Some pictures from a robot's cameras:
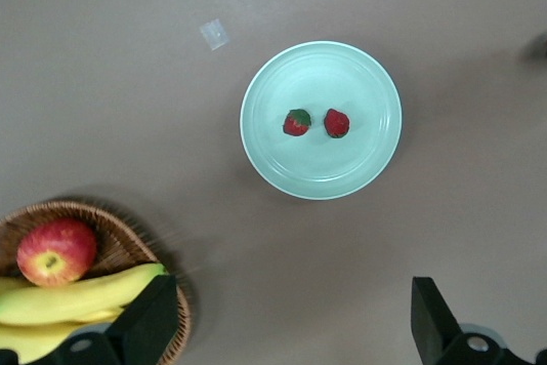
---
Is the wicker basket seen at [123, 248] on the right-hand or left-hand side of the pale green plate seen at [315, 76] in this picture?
left
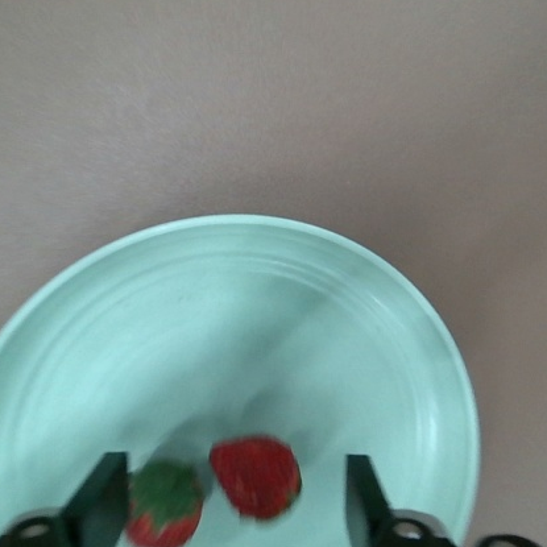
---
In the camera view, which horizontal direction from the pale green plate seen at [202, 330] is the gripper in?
right
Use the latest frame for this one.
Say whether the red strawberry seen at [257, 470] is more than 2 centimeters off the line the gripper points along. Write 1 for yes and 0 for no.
0
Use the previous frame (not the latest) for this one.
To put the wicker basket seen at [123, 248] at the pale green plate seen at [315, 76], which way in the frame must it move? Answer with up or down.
up
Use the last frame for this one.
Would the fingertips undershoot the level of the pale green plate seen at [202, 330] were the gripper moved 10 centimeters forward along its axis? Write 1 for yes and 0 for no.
0
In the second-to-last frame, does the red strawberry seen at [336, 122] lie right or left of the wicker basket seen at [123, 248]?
right
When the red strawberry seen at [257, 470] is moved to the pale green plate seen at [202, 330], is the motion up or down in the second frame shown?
up
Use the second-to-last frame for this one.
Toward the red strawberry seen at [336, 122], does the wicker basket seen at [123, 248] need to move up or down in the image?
up
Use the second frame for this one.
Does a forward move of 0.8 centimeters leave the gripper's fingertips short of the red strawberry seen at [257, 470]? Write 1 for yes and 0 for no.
1
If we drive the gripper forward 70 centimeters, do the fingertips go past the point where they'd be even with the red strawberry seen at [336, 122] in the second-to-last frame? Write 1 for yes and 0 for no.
1
